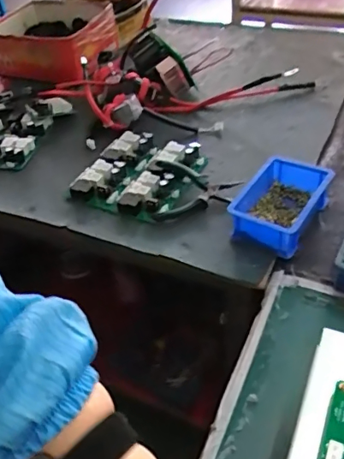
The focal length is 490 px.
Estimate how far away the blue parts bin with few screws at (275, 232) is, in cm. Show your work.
Opposite edges: (232, 236), (333, 172)
Real span ≈ 17.3 cm
Span in pixels = √((333 − 232)² + (236 − 172)²) = 120 px
Distance from the camera = focal length × real span ÷ span in pixels = 490 × 17.3 ÷ 120 = 70.6 cm
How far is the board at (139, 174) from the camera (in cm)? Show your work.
Opposite edges: (70, 183), (192, 183)
Real span ≈ 20.5 cm
Span in pixels = 192 − 70 = 122 px
Distance from the camera = focal length × real span ÷ span in pixels = 490 × 20.5 ÷ 122 = 82.3 cm
